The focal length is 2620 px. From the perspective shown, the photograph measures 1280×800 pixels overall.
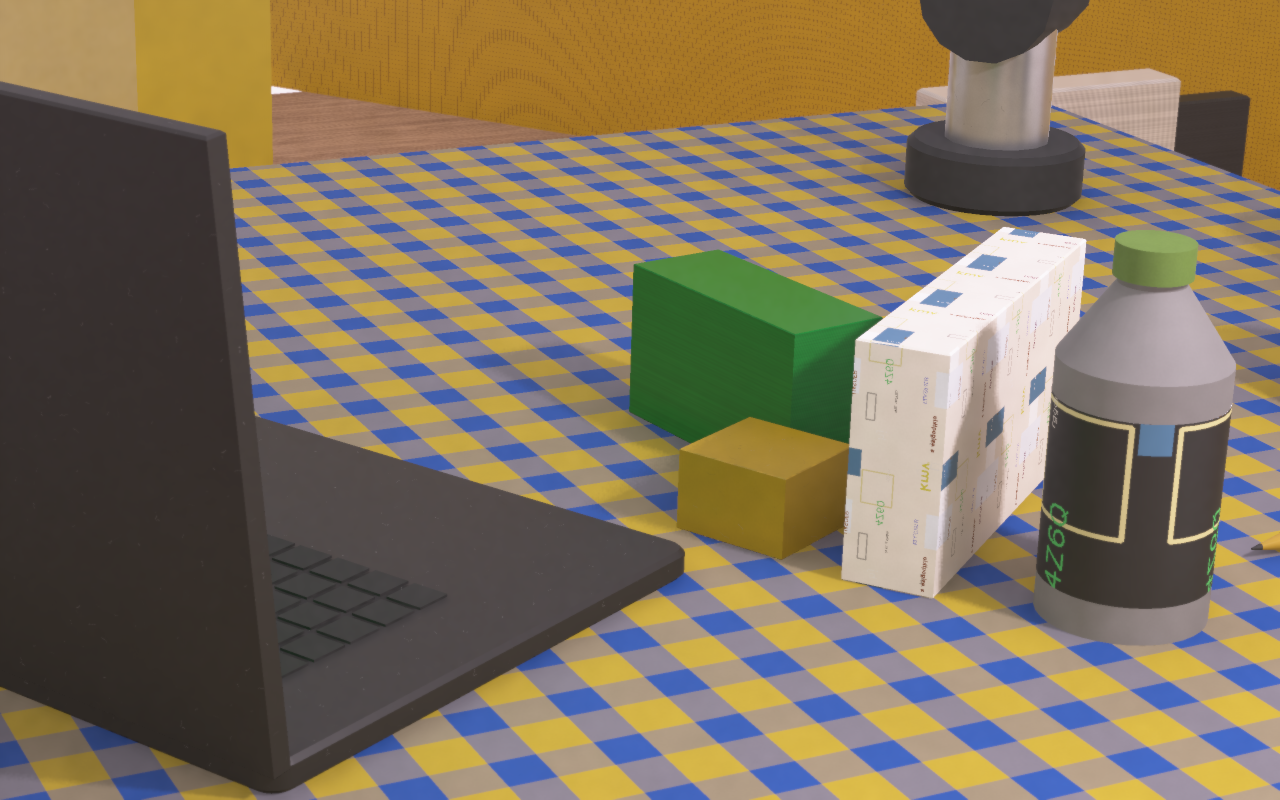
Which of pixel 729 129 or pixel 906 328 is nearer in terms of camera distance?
pixel 906 328

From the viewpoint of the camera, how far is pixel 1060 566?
97.8cm

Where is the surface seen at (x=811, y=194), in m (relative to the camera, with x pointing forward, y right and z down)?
(1.567, 0.103, -0.123)

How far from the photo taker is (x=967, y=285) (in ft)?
3.47

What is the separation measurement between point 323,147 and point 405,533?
166.24 inches

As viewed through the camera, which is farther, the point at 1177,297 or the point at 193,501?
the point at 1177,297

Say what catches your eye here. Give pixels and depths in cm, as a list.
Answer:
- box [955,409]: 99.1 cm
- bottle [1136,455]: 94.8 cm

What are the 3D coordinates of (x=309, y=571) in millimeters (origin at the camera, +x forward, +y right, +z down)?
(984, -124, 64)

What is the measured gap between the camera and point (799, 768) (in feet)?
2.86

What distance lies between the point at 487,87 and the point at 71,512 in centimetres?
460.1

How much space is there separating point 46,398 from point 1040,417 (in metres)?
0.45

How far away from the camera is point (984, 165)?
1.52 meters

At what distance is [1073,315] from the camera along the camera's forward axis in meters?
1.13

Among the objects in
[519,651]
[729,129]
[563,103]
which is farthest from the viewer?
[563,103]

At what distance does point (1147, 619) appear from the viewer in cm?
97.0

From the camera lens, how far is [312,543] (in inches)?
39.79

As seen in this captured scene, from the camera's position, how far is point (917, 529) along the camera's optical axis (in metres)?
1.00

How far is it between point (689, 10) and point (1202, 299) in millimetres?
3805
